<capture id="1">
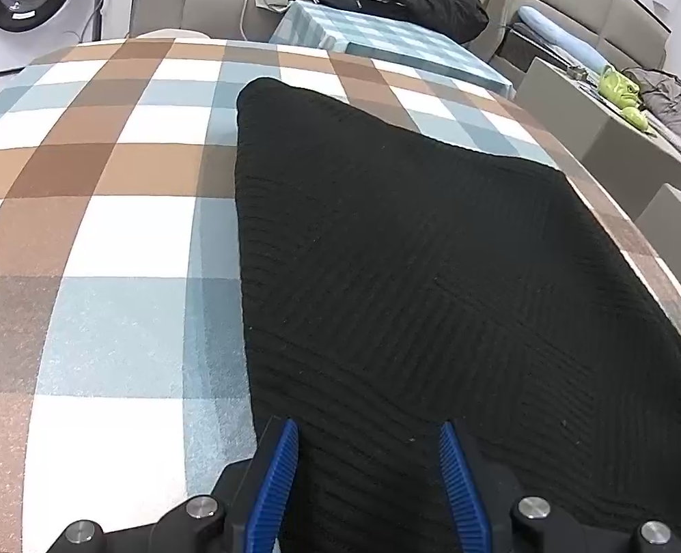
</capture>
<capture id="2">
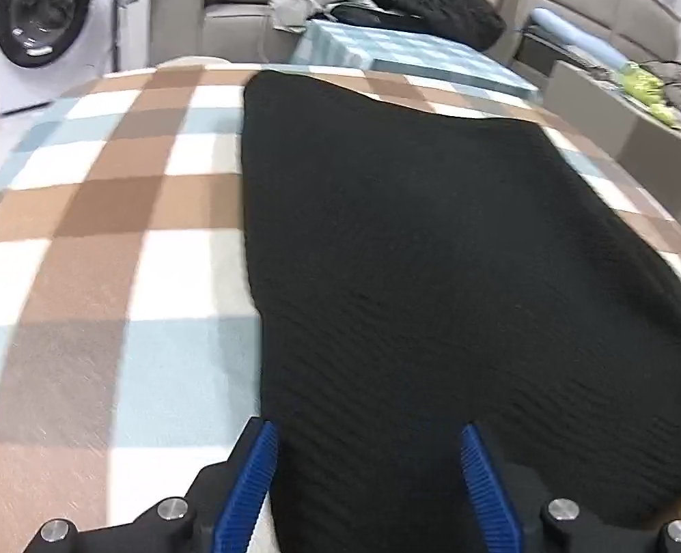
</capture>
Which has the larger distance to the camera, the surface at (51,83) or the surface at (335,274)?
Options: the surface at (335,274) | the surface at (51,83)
the surface at (51,83)
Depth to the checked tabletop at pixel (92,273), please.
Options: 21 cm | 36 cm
21 cm
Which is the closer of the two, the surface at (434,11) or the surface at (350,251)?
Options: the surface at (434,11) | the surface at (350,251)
the surface at (350,251)
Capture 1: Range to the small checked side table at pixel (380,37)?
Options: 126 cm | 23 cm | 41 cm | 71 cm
126 cm
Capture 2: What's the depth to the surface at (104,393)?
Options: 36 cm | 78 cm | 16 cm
16 cm
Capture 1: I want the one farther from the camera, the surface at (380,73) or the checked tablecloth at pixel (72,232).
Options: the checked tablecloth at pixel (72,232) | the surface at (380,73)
the surface at (380,73)
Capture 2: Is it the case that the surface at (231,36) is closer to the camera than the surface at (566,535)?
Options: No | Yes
No
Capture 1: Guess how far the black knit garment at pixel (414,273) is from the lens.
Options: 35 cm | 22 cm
22 cm
